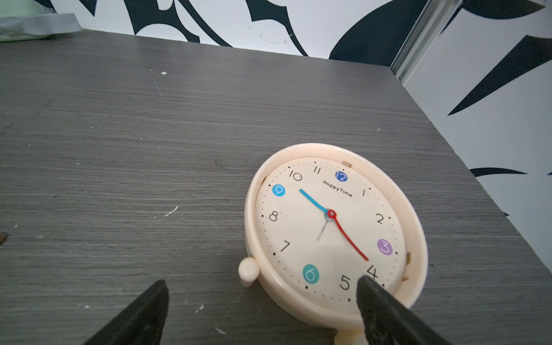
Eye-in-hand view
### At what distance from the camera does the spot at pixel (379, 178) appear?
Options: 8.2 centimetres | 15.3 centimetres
15.3 centimetres

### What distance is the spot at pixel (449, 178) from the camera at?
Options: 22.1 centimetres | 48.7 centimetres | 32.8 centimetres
22.1 centimetres

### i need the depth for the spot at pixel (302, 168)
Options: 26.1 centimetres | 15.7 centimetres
15.7 centimetres

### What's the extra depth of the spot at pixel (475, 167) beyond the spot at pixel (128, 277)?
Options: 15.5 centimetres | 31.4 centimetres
15.5 centimetres

